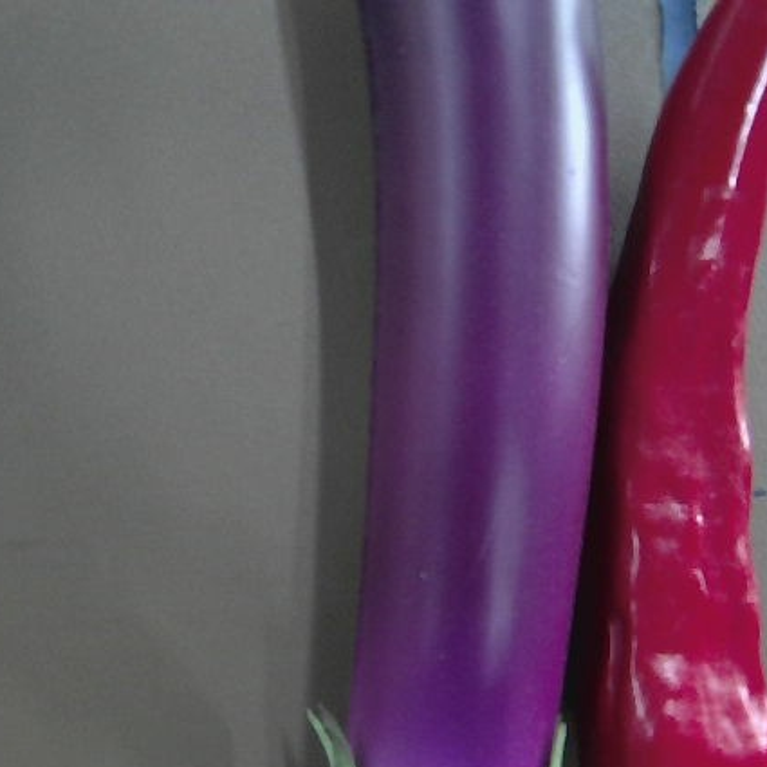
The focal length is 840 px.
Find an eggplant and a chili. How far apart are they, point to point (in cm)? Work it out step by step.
Eggplant: at (477, 450), depth ≈ 13.9 cm
Chili: at (683, 544), depth ≈ 14.7 cm
Gap in the image plane ≈ 4.1 cm
Depth gap = 14.7 − 13.9 = 0.8 cm
Total distance = √(gap in the image plane² + depth gap²) = √(4.1² + 0.8²) = 4.2 cm
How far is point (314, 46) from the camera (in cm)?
17.5
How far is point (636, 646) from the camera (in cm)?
14.5
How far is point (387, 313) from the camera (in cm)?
15.0
